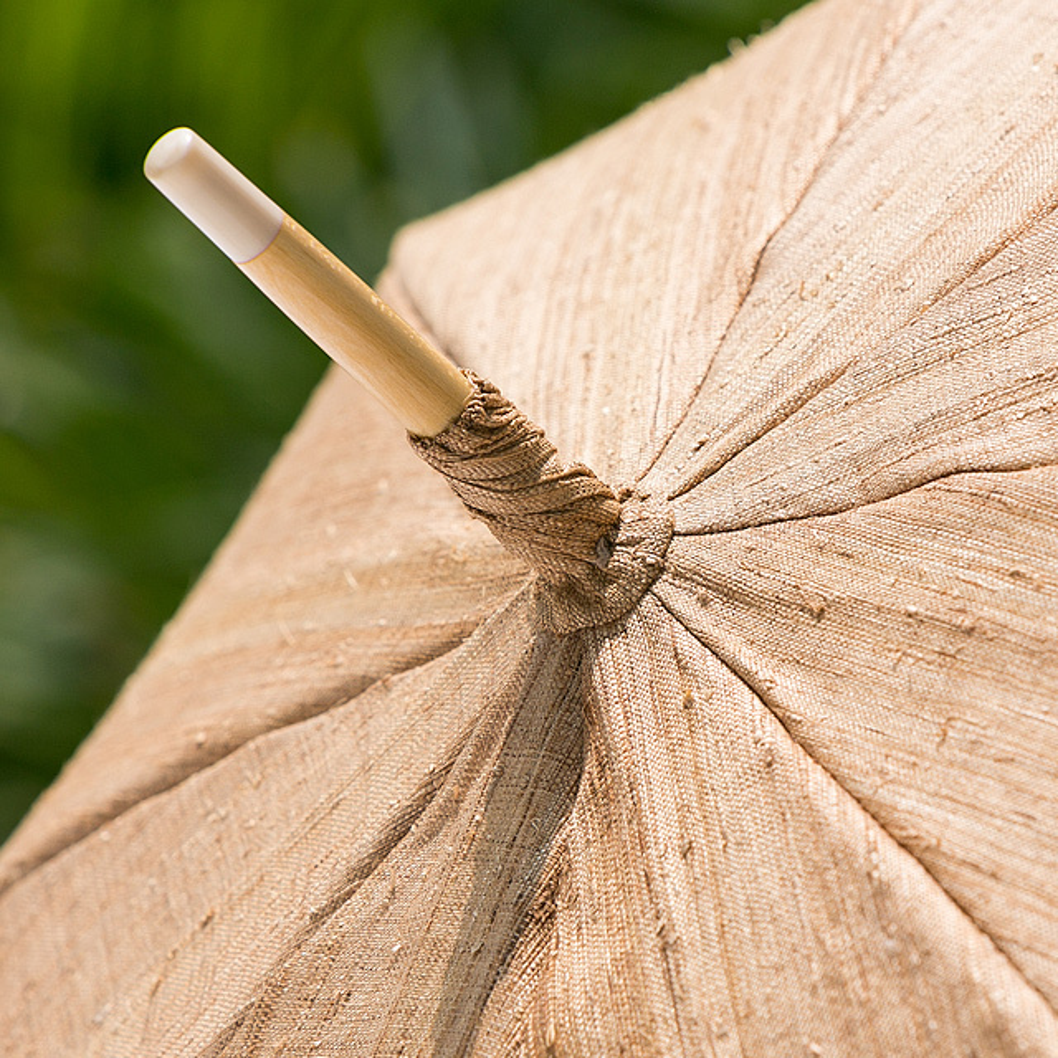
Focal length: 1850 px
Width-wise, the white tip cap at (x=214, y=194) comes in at 0.5 in.
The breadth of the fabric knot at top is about 0.9 in.
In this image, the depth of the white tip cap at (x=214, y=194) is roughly 12.7 in.
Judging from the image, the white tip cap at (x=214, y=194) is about 1.0 in long.
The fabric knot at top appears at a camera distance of 14.4 in.
